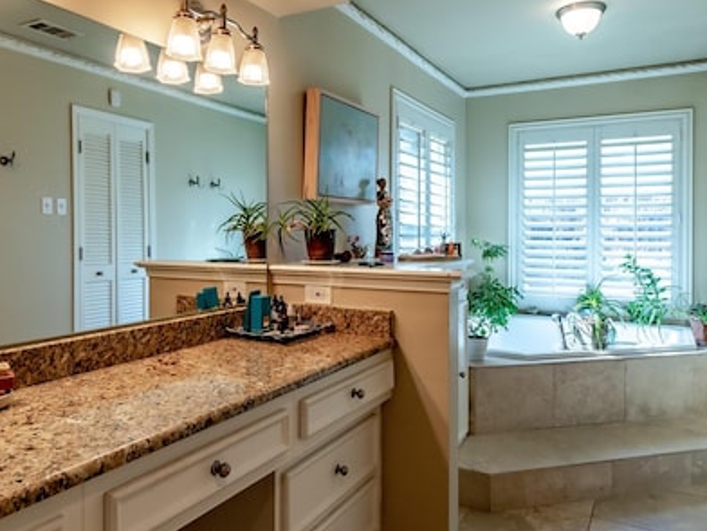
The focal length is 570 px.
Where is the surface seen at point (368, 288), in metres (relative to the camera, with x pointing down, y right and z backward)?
(0.08, 0.05, -2.14)

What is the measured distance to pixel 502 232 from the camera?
5.16 metres

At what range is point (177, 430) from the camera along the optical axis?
1.12 m

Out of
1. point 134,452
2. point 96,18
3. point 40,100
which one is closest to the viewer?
point 134,452

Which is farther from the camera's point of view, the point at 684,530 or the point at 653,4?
the point at 653,4

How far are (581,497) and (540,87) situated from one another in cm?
346

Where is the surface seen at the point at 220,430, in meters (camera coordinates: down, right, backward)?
(0.37, -0.30, -1.28)

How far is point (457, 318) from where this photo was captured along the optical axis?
2141mm

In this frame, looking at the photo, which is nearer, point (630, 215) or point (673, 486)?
point (673, 486)

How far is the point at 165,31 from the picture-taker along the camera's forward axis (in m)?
1.92

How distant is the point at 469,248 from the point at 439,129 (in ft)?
3.98

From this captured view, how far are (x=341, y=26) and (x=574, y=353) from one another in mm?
2259

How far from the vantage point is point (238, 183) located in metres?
2.18

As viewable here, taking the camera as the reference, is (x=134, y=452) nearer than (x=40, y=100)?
Yes

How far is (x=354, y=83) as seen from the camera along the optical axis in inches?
127

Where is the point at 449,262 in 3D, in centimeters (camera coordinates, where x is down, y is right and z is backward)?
(-2, 57, -345)

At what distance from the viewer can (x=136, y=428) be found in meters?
1.10

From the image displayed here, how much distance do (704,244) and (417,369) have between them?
11.6 ft

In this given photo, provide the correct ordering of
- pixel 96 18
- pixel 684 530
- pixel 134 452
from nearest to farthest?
pixel 134 452
pixel 96 18
pixel 684 530

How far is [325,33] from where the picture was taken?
9.56ft

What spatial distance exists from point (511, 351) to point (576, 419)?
49cm

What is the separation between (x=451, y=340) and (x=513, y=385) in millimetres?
1275

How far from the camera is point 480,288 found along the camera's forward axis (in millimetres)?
4880
